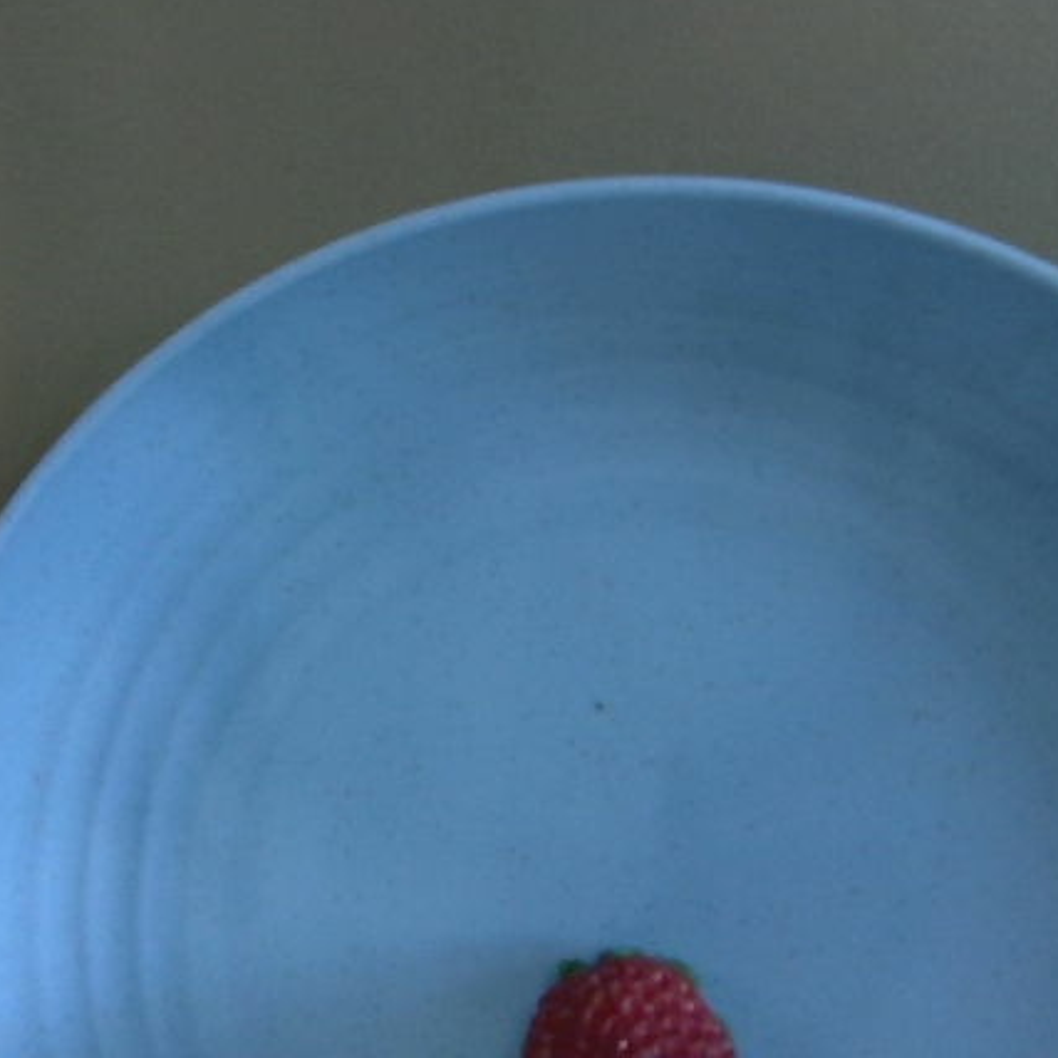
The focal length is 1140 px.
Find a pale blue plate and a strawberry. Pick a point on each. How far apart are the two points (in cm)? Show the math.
Pale blue plate: at (747, 581), depth ≈ 17.6 cm
Strawberry: at (620, 1007), depth ≈ 17.2 cm
Difference in the image plane ≈ 6.7 cm
Depth difference = 17.6 - 17.2 = 0.4 cm
Straight-line distance = √(difference in the image plane² + depth difference²) = √(6.7² + 0.4²) = 6.7 cm
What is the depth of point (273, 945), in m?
0.185
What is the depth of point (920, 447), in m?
0.169
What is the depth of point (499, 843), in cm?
18.2
